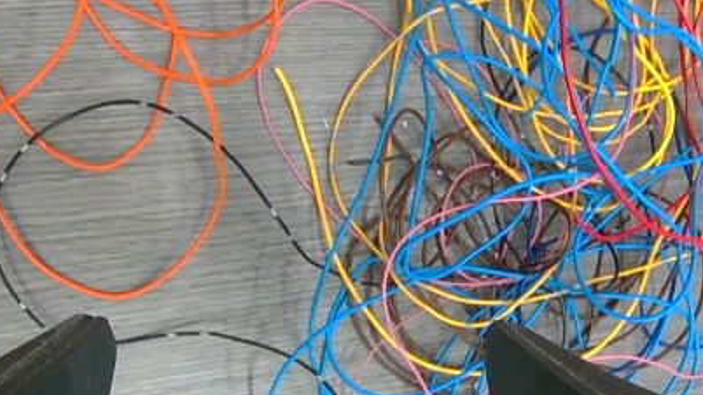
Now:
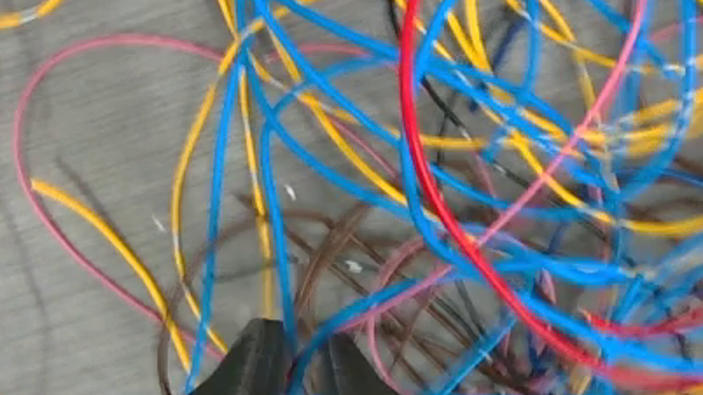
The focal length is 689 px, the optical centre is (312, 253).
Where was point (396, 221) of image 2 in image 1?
[463, 153]
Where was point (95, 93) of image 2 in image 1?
[316, 31]
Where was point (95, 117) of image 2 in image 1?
[311, 45]
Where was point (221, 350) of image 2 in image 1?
[340, 218]
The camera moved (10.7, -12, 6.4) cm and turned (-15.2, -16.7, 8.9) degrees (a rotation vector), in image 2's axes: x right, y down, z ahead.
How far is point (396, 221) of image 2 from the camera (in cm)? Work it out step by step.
Same point in image 1: (463, 153)
Lens distortion: small
With the camera's turn undone = (463, 153) rotated by (15.2, 16.7, -8.9) degrees = (682, -118)
Shift in y = -118 - 221 = -339 px
Pixels from centre = -118 - 253 = -371 px
Depth = (focal length × move down - pixels from centre × move ahead) / shift = (689 × (-12) - (-371) × 6.4) / (-339) = (-8268 - (-2374.4)) / (-339) = -5893.6 / (-339) = 17.4 cm
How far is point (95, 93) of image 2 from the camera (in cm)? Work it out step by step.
Same point in image 1: (316, 31)
Lens distortion: small
With the camera's turn undone = (316, 31) rotated by (15.2, 16.7, -8.9) degrees = (481, -226)
Shift in x = 481 - 95 = 386 px
Pixels from centre = 481 - 312 = 169 px
Depth = (focal length × move right - pixels from centre × move ahead) / shift = (689 × 10.7 - 169 × 6.4) / 386 = (7372.3 - 1081.6) / 386 = 6290.7 / 386 = 16.3 cm
